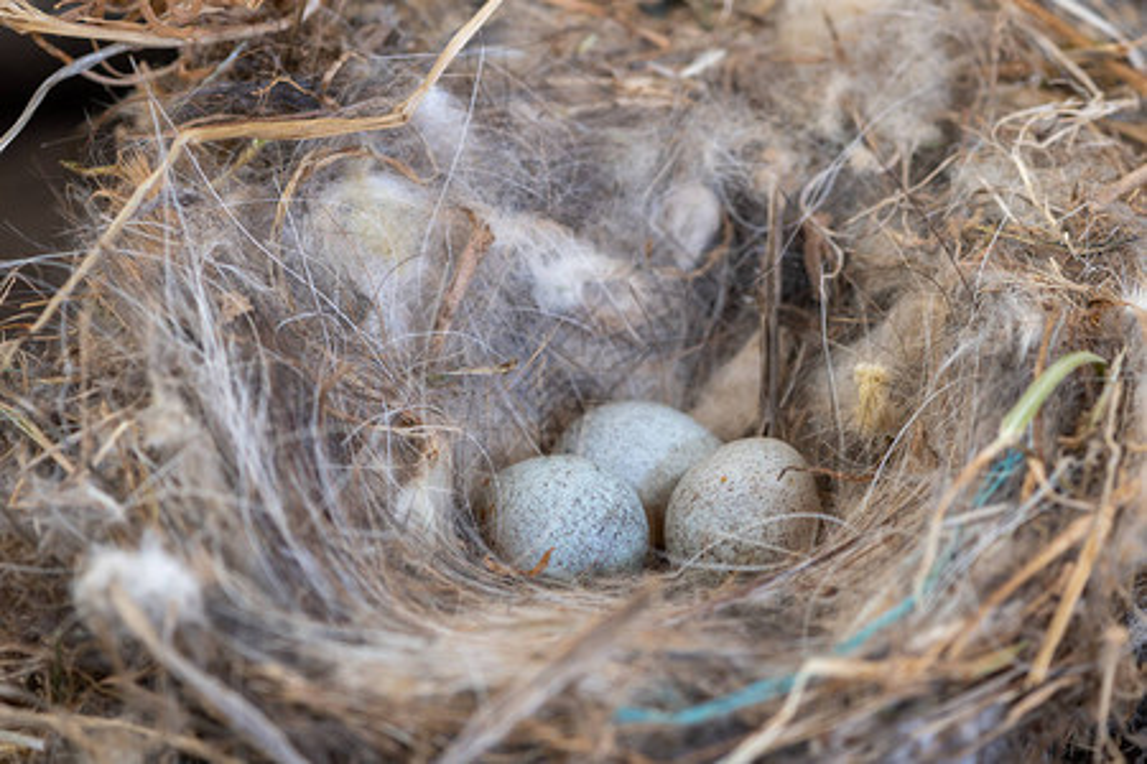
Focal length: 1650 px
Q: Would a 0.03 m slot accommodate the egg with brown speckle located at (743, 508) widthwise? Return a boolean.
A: true
